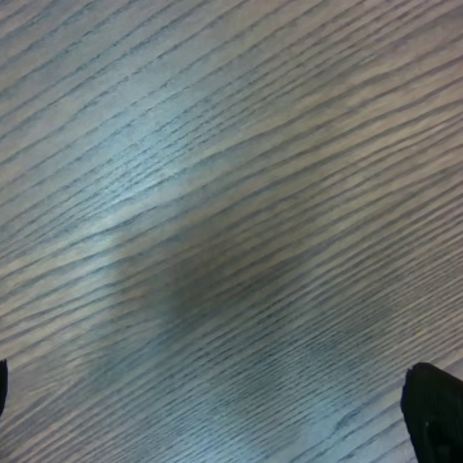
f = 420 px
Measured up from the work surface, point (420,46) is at 0.0 cm.
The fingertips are 12.7 cm off the work surface.
